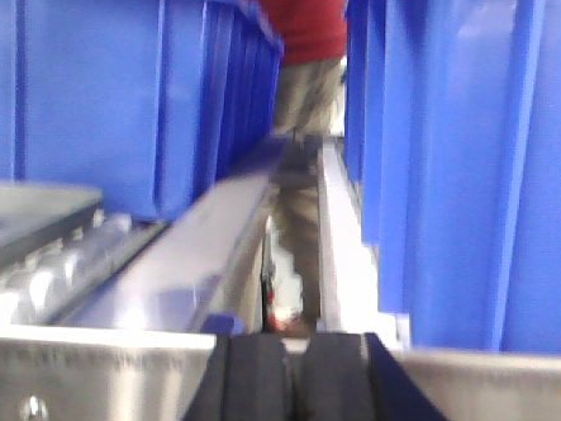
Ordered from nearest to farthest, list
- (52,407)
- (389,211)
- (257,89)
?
(52,407) → (389,211) → (257,89)

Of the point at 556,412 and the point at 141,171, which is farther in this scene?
the point at 141,171

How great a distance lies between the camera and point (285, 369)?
0.322 ft

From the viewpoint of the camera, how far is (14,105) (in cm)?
43.1

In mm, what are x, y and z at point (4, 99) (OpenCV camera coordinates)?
(-188, -76, 431)

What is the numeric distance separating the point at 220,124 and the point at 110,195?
10.0 cm

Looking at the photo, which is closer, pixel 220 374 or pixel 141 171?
pixel 220 374

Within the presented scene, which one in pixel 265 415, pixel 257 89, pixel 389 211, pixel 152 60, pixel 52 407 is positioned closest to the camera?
pixel 265 415

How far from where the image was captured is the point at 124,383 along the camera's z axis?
0.533ft

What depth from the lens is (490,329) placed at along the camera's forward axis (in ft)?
0.625

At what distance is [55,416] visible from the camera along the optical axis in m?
0.163

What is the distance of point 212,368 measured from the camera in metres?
0.097

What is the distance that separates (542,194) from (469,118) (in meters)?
0.031

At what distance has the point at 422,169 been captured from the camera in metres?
0.191

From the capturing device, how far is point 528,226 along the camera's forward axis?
185 mm

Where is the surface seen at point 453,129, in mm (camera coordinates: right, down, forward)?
(50, -23, 181)

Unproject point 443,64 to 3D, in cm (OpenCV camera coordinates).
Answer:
(4.6, -4.2, 17.8)

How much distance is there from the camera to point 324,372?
9.5 centimetres

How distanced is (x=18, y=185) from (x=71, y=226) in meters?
0.083

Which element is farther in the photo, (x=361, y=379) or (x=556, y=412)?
(x=556, y=412)

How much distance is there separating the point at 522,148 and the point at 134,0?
0.316 m

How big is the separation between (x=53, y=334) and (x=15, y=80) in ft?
0.986

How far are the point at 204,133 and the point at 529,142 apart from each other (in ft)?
1.021
